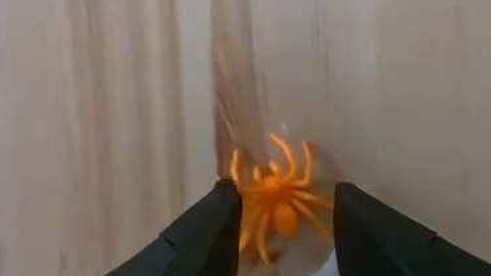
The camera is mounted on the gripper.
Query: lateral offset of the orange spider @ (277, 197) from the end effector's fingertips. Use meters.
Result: 0.003 to the left
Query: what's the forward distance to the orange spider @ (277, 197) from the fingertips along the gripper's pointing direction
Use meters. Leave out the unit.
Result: 0.006
